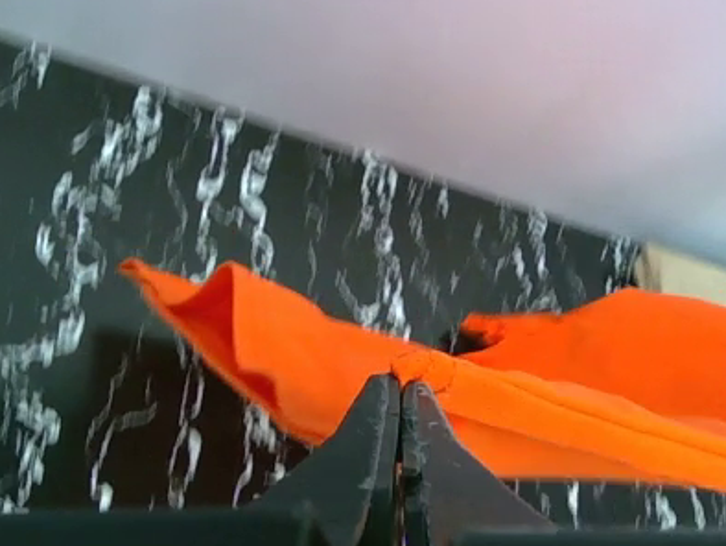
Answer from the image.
**In terms of distance to the camera, which is greater: the spot at (522, 305) or the spot at (122, 224)?**
the spot at (522, 305)

**Which is further off, the spot at (343, 201) or the spot at (144, 2)?**
It would be the spot at (343, 201).

**How far is the spot at (15, 85) from where the picture was taken, in cm?**
Maybe 62.3 cm.

**what depth is the spot at (691, 277) at
(Unit: cm)**
The spot at (691, 277) sits about 86.3 cm away.

**Is the spot at (312, 39) in excess of 30 cm from the lens? Return a boolean.**
True

